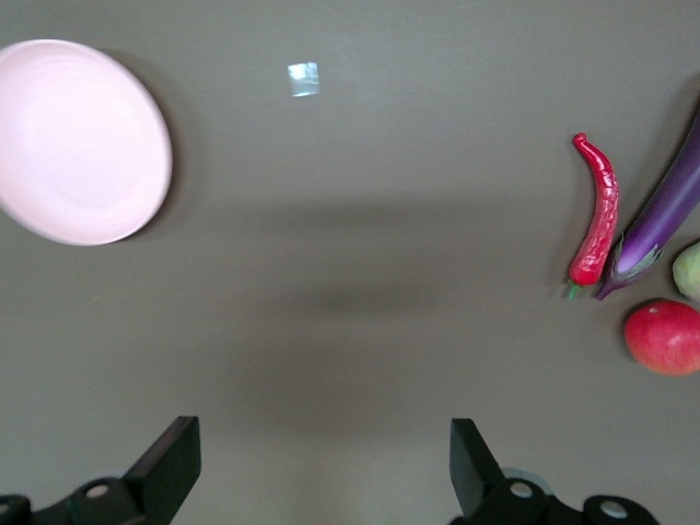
Now find how far the spot at (115, 202) is from the chili at (596, 219). (in cm) 52 centimeters
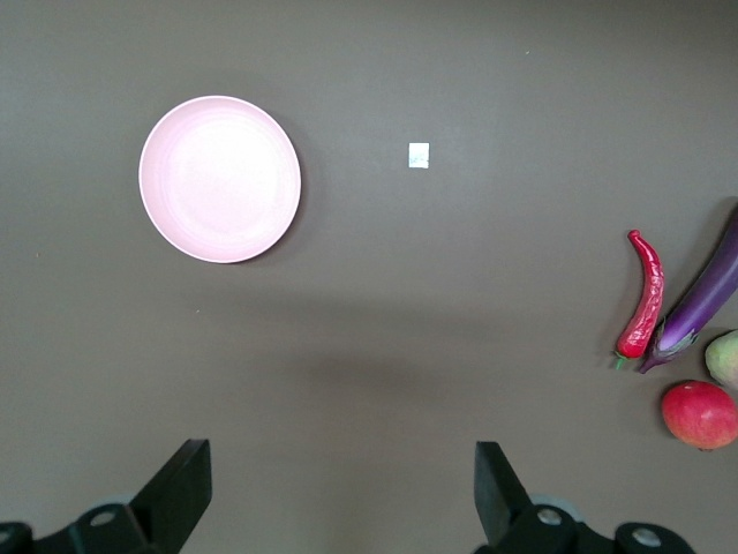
Now find how far the spot at (193, 110) is from the spot at (542, 165). (in cm) 43 centimeters
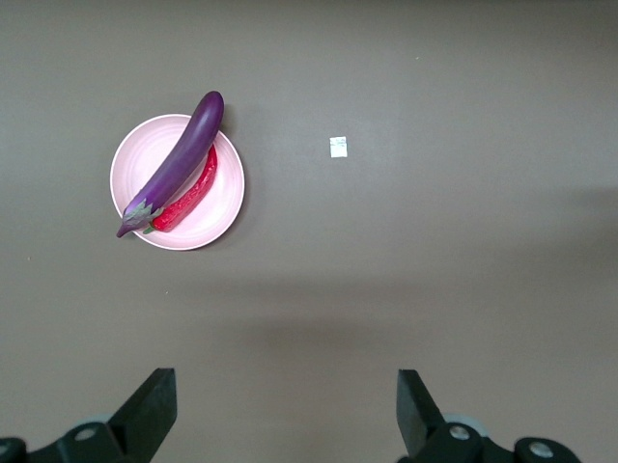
Now find how far the small white scrap at (338, 147) is from the brown table at (435, 271). (in cm) 24 centimeters
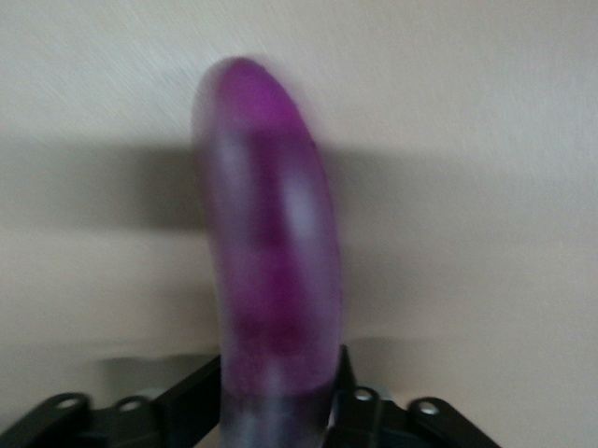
Now find how far the spot at (138, 42) is from the spot at (411, 205). (in cm) 11 centimeters
